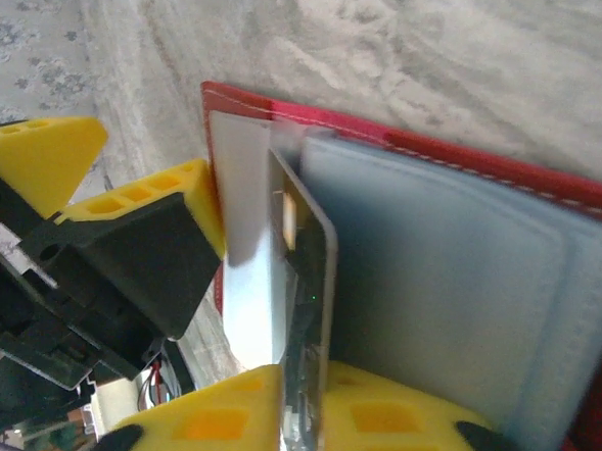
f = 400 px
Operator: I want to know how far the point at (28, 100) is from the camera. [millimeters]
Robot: Roughly 507mm.
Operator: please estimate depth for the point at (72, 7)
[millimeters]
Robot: 489mm or so.
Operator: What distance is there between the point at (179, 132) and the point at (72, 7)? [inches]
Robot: Roughly 16.6in.
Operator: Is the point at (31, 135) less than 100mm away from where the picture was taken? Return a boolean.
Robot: false
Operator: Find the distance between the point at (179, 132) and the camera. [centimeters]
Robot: The depth is 20.7cm.
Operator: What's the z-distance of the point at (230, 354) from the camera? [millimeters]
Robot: Looks like 206mm.
